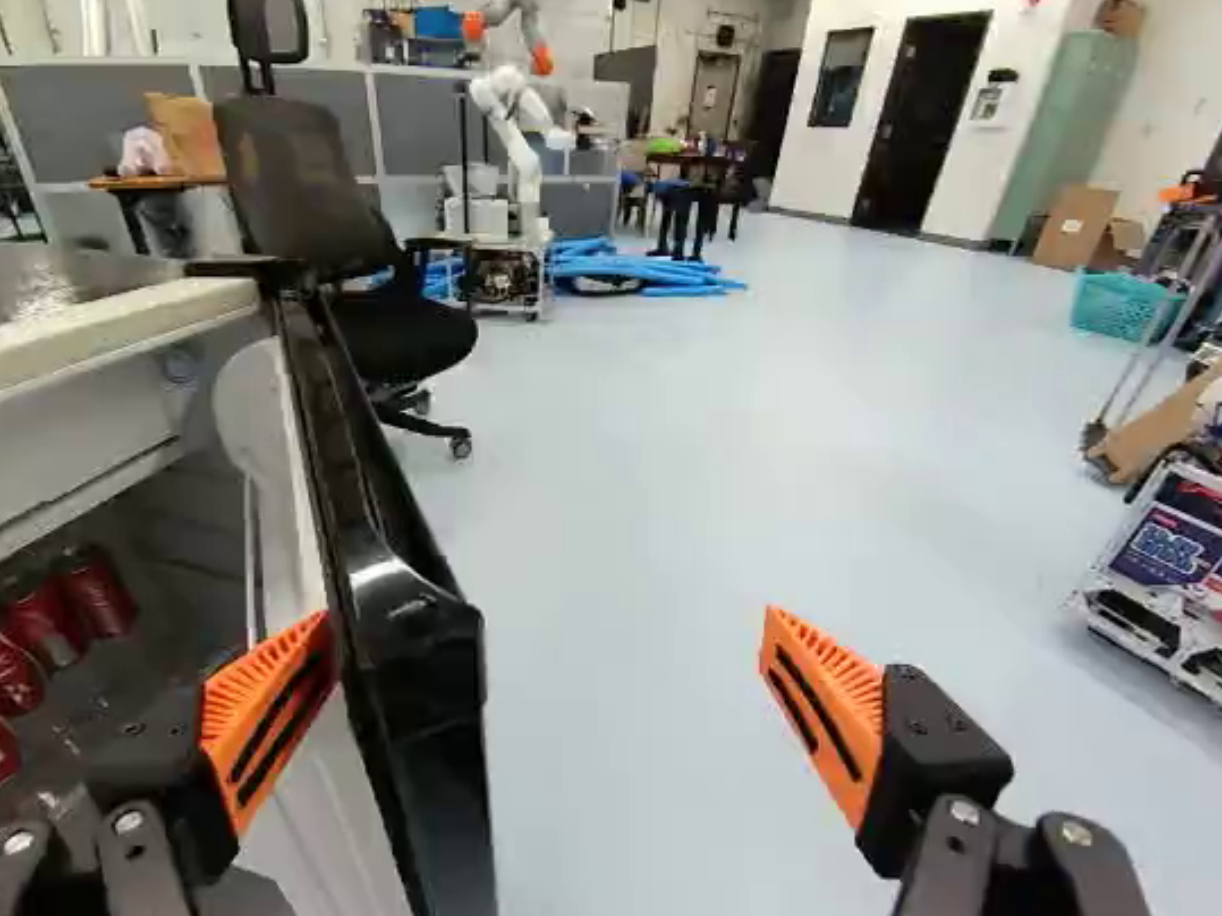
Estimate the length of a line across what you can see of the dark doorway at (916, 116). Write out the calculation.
Real size ≈ 80.9 cm
Endpoints: (882, 106), (953, 128)
Size in pixels = √((953 − 882)² + (128 − 106)²) = 74 px
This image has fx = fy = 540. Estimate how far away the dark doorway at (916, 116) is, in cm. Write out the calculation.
Depth = focal length × real size / size in pixels = 540 × 80.9 / 74 = 590.4 cm
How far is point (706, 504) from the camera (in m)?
1.625
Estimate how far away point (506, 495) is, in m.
1.627
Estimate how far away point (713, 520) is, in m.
1.558
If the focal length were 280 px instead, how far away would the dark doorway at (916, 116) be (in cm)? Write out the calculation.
Depth = focal length × real size / size in pixels = 280 × 80.9 / 74 = 306.1 cm
